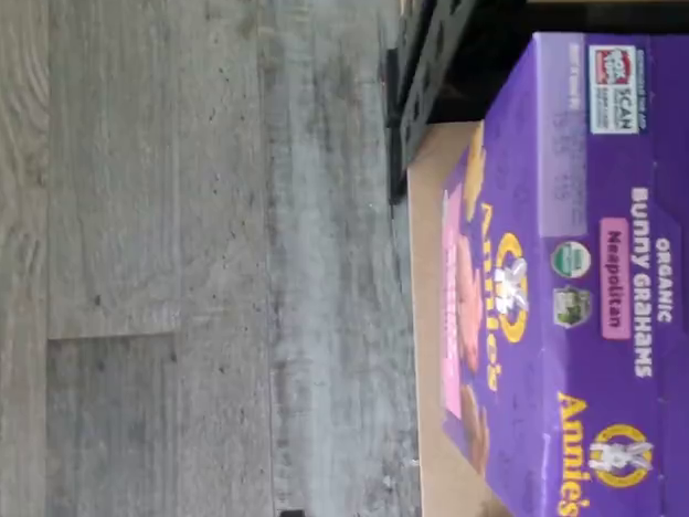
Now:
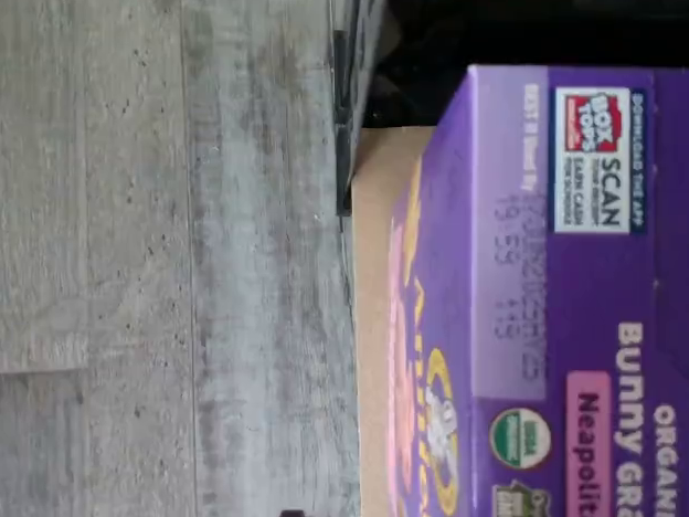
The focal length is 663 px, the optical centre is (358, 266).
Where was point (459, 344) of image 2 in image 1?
[529, 211]
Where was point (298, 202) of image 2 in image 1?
[355, 193]
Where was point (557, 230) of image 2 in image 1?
[592, 132]
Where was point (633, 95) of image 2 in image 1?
[637, 50]
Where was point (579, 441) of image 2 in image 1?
[608, 260]
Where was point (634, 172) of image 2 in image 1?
[639, 96]
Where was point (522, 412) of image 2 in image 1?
[572, 244]
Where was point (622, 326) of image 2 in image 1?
[634, 190]
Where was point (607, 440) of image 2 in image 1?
[627, 260]
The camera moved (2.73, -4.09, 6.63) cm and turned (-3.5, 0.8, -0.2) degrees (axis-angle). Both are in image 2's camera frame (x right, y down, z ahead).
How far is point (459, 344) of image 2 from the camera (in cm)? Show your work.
Same point in image 1: (529, 211)
Lens distortion: small
Corrected for the turn = (529, 211) rotated by (3.5, -0.8, 0.2) degrees = (521, 171)
Disparity in y = 171 - 344 = -173 px
Pixels from centre = 171 - 266 = -95 px
Depth = (focal length · move down - pixels from centre · move ahead) / disparity = (663 · (-4.09) - (-95) · 6.63) / (-173) = (-2711.67 - (-629.85)) / (-173) = -2081.82 / (-173) = 12.0 cm
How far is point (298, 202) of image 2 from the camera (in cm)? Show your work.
Same point in image 1: (355, 193)
Lens distortion: small
Corrected for the turn = (355, 193) rotated by (3.5, -0.8, 0.2) degrees = (346, 152)
Disparity in y = 152 - 202 = -50 px
Pixels from centre = 152 - 266 = -114 px
Depth = (focal length · move down - pixels from centre · move ahead) / disparity = (663 · (-4.09) - (-114) · 6.63) / (-50) = (-2711.67 - (-755.82)) / (-50) = -1955.85 / (-50) = 39.1 cm
